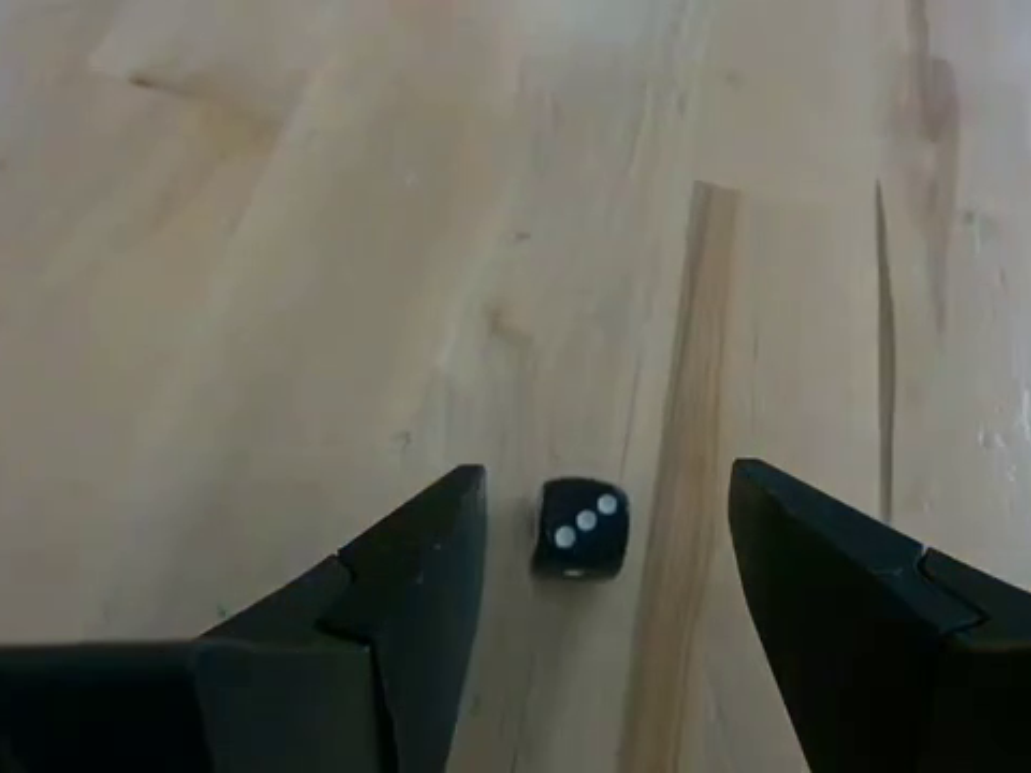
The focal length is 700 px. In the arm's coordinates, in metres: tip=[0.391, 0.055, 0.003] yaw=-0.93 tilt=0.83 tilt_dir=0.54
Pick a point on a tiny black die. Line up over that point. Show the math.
Tiny black die: at (585, 527)
Spot straight below the gripper: (623, 501)
Error right in the image ≈ -0.007 m
Error up in the image ≈ -0.004 m
Image right, in the arm's axes = (cos(yaw), sin(yaw)) = (cos(-0.93), sin(-0.93)) = (0.598, -0.802)
Image up, in the arm's axes = (-sin(yaw), cos(yaw)) = (0.802, 0.598)
Move = error right · image right + error up · image up = -0.007 · (0.598, -0.802) + (-0.004) · (0.802, 0.598) = (-0.007, 0.003) m
Goal = tip + move = (0.391, 0.055) + (-0.007, 0.003) = (0.384, 0.058) m
Length of the move = √((-0.007)² + 0.003²) = 0.008 m
Already lined up (within 0.02 m)? 0.008 < 0.02, so yes
